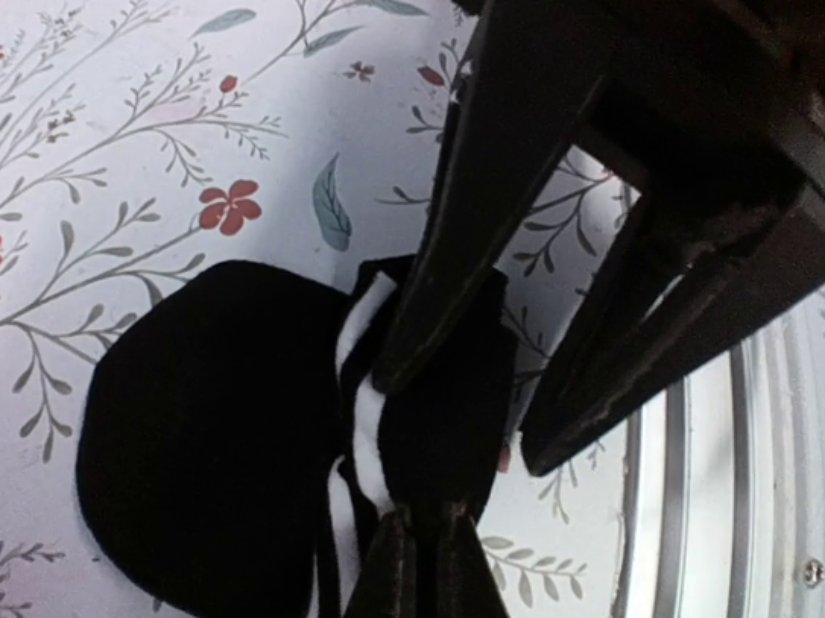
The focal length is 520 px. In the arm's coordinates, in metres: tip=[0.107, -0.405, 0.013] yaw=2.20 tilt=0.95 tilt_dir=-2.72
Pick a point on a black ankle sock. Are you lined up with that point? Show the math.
Black ankle sock: at (202, 431)
Spot straight below the gripper: (410, 532)
Offset right in the picture ≈ -0.047 m
Offset up in the picture ≈ 0.019 m
Picture right, in the arm's axes = (cos(yaw), sin(yaw)) = (cos(2.20), sin(2.20)) = (-0.589, 0.808)
Picture up, in the arm's axes = (-sin(yaw), cos(yaw)) = (-0.808, -0.589)
Move = offset right × picture right + offset up × picture up = -0.047 × (-0.589, 0.808) + 0.019 × (-0.808, -0.589) = (0.012, -0.049) m
New position = tip + move = (0.107, -0.405) + (0.012, -0.049) = (0.119, -0.454) m
Length of the move = √(0.012² + (-0.049)²) = 0.050 m
Lined up (within 0.02 m)? 0.050 ≥ 0.02, so no
